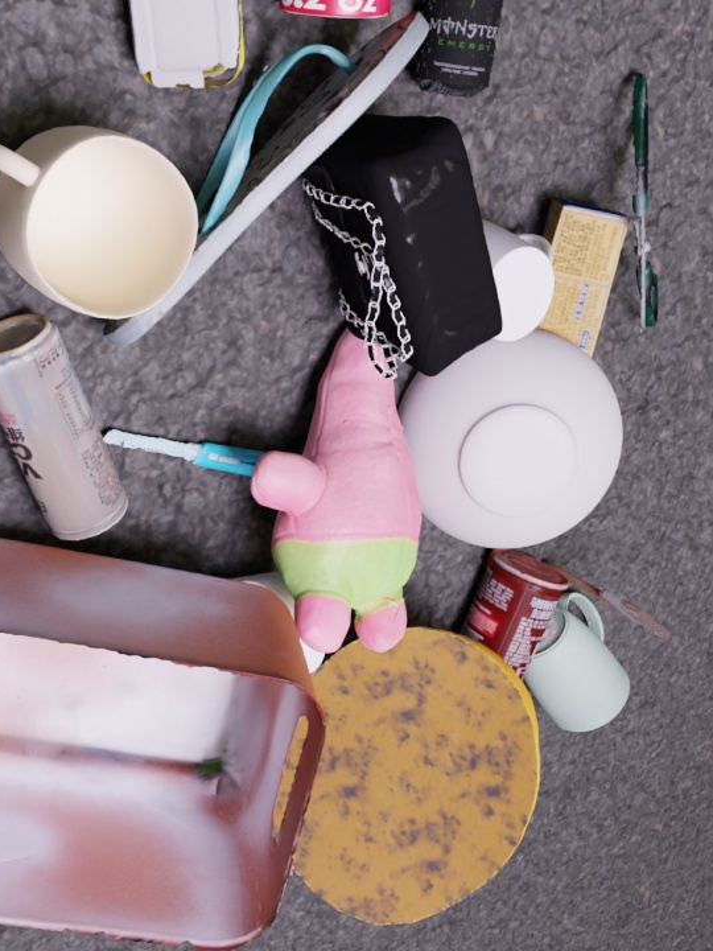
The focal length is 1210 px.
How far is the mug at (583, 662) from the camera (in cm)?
112.7
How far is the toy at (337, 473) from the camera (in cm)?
85.4
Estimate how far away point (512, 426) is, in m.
0.881
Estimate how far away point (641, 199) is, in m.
0.958
